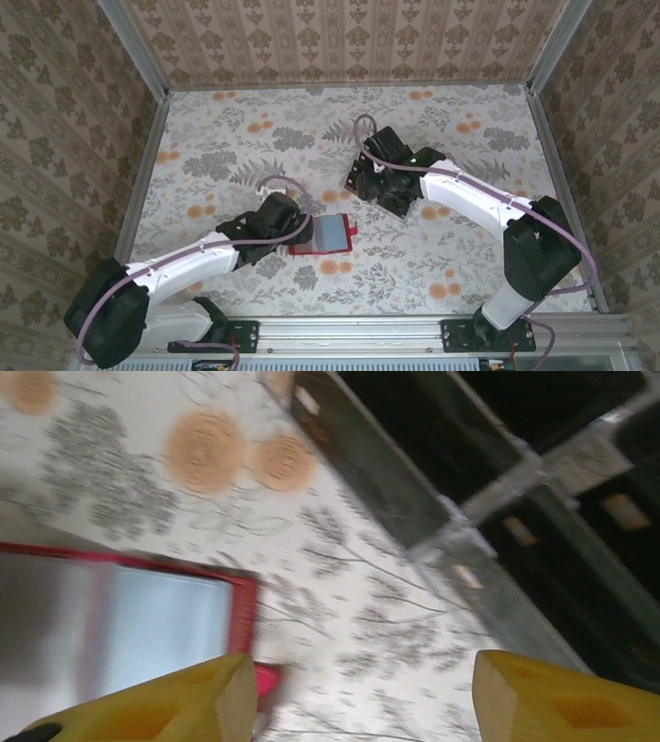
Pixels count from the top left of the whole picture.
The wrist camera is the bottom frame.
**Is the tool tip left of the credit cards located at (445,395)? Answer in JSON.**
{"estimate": true}

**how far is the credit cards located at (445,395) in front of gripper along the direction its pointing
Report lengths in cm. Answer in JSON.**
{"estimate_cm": 6.4}

